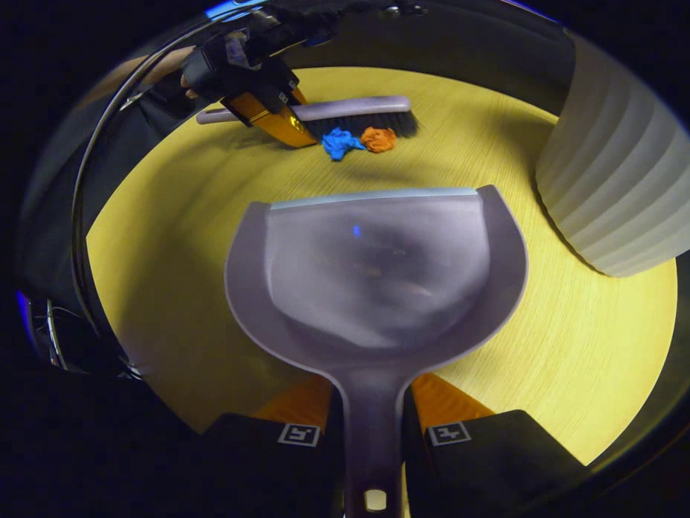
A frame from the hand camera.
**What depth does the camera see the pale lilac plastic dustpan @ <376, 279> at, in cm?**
Somewhere near 16.0 cm.

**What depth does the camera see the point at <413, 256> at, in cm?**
Somewhere near 15.9 cm.

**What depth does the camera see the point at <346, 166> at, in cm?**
Somewhere near 22.1 cm.

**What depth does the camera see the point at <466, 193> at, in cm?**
Somewhere near 15.6 cm.

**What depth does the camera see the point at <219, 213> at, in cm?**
Somewhere near 23.1 cm.

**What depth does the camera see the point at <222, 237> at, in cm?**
Somewhere near 21.6 cm.

